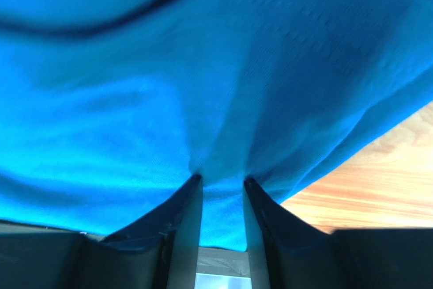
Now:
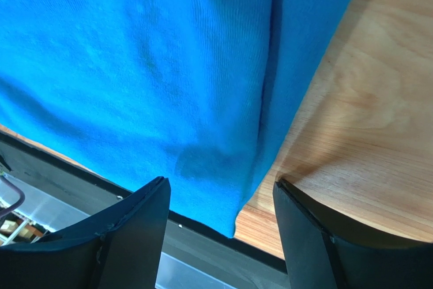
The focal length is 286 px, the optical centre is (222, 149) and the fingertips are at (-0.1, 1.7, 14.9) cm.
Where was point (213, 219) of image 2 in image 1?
[233, 243]
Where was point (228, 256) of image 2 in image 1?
[208, 254]
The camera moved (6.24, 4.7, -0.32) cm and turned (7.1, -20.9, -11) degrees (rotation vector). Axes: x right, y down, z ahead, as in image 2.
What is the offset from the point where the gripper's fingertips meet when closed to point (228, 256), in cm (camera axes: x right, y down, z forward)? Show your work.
Same point in image 1: (208, 254)
Lens distortion: small
With the camera's turn undone = (208, 254) rotated by (-7.1, 20.9, 11) degrees = (291, 307)
Parallax in x = 291 - 228 = 63 px
Pixels from centre = 291 - 222 = 69 px
Depth = (focal length × move right - pixels from centre × move ahead) / parallax = (286 × 6.24 - 69 × (-0.32)) / 63 = (1784.64 - (-22.08)) / 63 = 1806.72 / 63 = 28.7 cm
Right of the camera = (x - centre x) × depth / focal length = (228 - 222) × 28.7 / 286 = 0.6 cm
Down from the camera = (y - centre y) × depth / focal length = (256 - 149) × 28.7 / 286 = 10.7 cm
Offset = (right, down, depth) - fingertips = (0.6, 10.7, 28.7) - (-0.1, 1.7, 14.9) = (0.7, 9.0, 13.8) cm
Is that point where the fingertips would close? no
